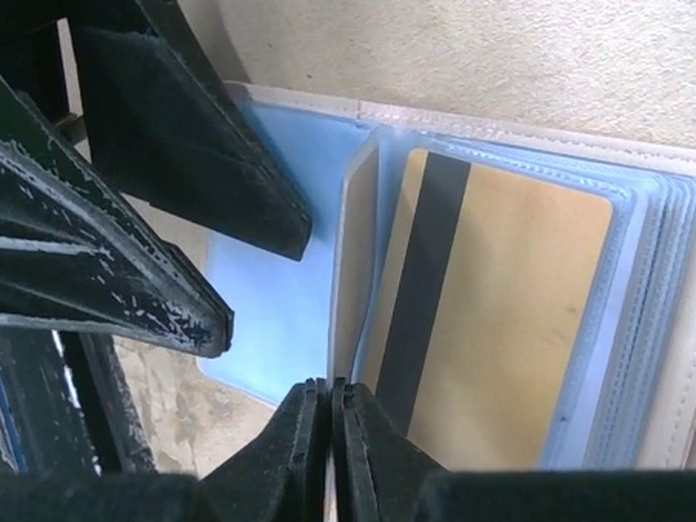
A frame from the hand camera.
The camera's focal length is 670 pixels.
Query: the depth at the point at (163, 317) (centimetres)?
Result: That's 15.2 cm.
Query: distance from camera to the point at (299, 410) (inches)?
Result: The depth is 4.7 in.
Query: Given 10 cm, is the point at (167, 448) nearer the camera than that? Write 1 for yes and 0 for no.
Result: 0
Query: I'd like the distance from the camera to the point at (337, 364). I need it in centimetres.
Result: About 19.2 cm.
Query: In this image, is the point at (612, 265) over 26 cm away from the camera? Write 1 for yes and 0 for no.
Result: 0
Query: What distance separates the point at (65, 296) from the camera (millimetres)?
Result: Maybe 159 mm.
